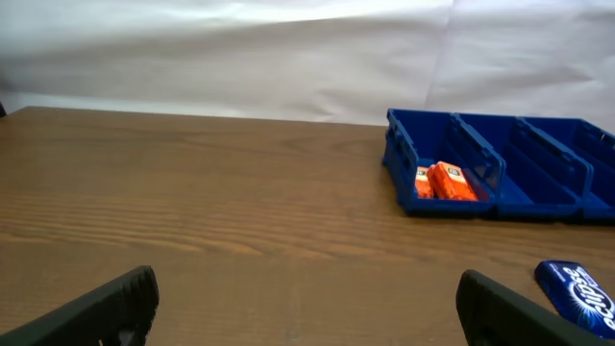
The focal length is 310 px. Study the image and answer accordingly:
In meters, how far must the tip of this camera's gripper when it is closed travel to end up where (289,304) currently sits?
0.194

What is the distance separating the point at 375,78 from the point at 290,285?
0.405m

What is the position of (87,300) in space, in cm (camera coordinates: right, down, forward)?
(-5.1, 3.0, 7.4)

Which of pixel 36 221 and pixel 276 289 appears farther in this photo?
pixel 36 221

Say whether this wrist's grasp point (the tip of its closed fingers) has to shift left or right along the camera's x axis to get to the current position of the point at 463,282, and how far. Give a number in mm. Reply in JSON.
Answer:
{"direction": "right", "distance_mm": 46}

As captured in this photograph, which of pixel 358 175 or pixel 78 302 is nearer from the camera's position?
pixel 78 302

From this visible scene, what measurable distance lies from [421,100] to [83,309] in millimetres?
590

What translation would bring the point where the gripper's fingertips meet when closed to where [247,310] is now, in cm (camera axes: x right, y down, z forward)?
(-4.6, 8.2, 16.9)

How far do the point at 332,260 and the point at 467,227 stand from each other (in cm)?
17.6

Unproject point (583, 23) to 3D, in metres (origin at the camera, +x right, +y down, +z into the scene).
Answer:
(0.451, -0.239, 0.493)

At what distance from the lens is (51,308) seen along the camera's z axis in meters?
0.260

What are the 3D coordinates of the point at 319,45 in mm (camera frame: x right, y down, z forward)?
(32, -218, 529)

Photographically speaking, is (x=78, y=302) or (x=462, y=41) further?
(x=462, y=41)

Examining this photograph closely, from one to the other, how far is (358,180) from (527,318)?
382 mm

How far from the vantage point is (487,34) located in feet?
1.656

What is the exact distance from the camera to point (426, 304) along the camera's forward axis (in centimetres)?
27.8

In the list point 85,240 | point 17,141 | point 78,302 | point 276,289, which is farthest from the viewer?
point 17,141

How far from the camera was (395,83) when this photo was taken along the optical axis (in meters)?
0.554

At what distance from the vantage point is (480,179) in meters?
0.372

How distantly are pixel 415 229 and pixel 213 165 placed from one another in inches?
11.43

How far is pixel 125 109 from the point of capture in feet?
2.018

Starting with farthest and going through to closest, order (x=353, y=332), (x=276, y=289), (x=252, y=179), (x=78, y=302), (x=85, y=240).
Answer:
(x=252, y=179), (x=85, y=240), (x=276, y=289), (x=353, y=332), (x=78, y=302)

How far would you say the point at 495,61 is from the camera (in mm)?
527

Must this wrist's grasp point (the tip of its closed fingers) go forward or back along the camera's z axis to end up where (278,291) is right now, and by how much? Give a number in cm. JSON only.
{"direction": "forward", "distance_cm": 18.7}

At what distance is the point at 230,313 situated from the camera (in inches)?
10.34

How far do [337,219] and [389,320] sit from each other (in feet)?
0.432

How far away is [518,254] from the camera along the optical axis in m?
0.335
